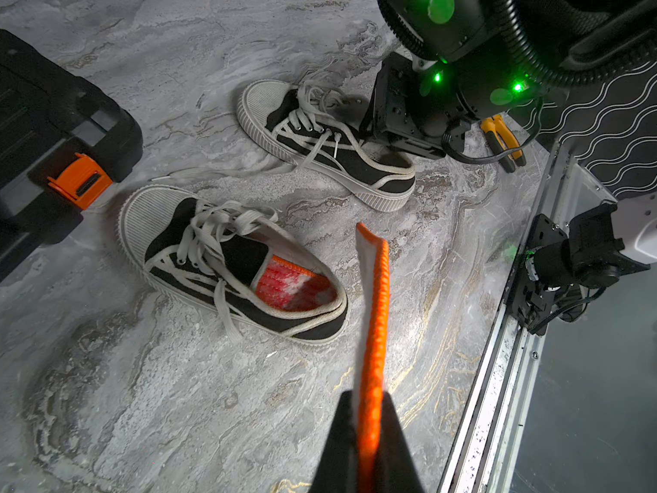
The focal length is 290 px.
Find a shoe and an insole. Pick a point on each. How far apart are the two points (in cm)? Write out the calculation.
Shoe: pixel (213, 254), depth ≈ 24.7 cm
Insole: pixel (293, 288), depth ≈ 30.7 cm
Difference across the image ≈ 6.4 cm
Depth difference = 30.7 - 24.7 = 6.0 cm
Straight-line distance = sqrt(difference across the image^2 + depth difference^2) = sqrt(6.4^2 + 6.0^2) = 8.8 cm
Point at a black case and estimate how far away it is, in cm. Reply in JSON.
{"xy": [37, 115], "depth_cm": 23.2}
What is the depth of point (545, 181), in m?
0.567
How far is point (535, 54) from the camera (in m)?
0.179
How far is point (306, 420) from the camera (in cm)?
30.4
